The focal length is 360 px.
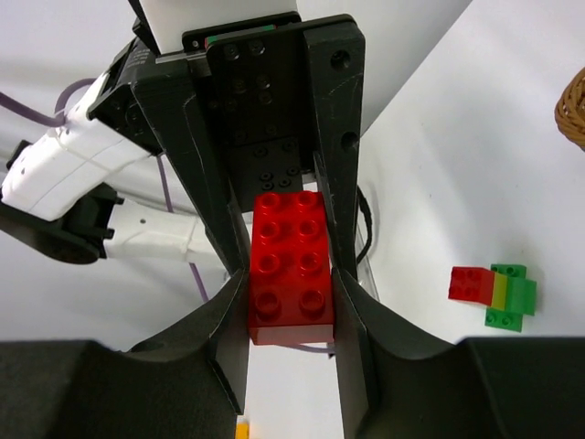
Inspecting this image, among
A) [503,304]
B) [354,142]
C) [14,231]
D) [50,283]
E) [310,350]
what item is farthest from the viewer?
[50,283]

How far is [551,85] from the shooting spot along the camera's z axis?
1.223 feet

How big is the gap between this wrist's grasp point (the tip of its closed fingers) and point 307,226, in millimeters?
22

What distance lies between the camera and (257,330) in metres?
0.126

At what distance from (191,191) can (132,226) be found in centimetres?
32.0

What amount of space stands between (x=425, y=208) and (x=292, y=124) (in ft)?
1.177

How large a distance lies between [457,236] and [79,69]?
2.171ft

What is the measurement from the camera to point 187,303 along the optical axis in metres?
1.250

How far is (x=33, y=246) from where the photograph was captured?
393mm

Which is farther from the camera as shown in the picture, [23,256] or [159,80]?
[23,256]

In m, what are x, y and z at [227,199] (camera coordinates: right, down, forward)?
(-0.031, -0.010, 0.155)

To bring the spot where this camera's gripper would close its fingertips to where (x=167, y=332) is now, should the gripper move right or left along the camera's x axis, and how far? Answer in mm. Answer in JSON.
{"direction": "left", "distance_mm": 28}

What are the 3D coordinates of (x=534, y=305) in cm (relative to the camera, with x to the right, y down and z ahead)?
(21.2, 7.3, 32.1)

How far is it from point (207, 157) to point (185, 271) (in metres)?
1.041

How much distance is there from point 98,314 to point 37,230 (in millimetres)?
1001

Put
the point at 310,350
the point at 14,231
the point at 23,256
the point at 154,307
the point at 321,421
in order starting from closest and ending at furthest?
the point at 14,231, the point at 321,421, the point at 310,350, the point at 23,256, the point at 154,307

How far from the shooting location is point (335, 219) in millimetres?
157

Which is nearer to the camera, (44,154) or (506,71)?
(44,154)

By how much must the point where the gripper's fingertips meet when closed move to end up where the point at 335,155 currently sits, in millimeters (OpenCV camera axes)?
(18, -50, 2)

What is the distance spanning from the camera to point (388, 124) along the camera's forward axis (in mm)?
606

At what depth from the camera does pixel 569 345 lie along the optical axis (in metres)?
0.034

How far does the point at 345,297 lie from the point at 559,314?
0.973ft

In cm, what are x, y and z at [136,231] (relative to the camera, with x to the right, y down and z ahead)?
(-19.5, 1.0, 42.9)

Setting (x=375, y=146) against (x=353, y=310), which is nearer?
(x=353, y=310)

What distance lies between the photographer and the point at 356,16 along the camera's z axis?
1.980ft

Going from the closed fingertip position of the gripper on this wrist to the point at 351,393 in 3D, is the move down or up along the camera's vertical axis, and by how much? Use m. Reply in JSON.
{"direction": "down", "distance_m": 0.024}

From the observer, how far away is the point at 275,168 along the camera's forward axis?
0.185 m
